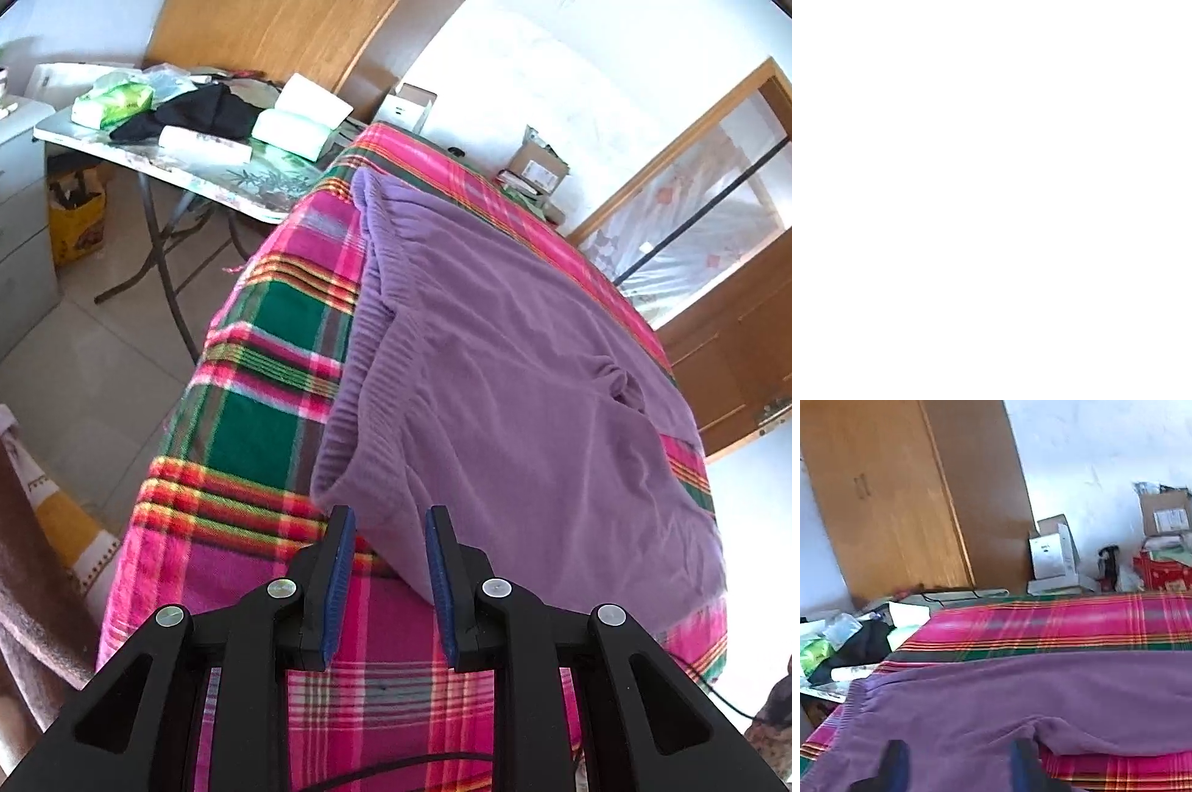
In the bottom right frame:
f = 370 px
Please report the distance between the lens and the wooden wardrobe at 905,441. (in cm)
Around 122 cm
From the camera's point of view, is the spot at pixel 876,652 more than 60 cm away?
Yes
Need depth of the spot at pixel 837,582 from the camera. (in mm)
Around 1808 mm
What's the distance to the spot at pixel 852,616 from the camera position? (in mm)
Around 1213 mm
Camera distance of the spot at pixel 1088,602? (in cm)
Around 68 cm
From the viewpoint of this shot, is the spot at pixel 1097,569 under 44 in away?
No
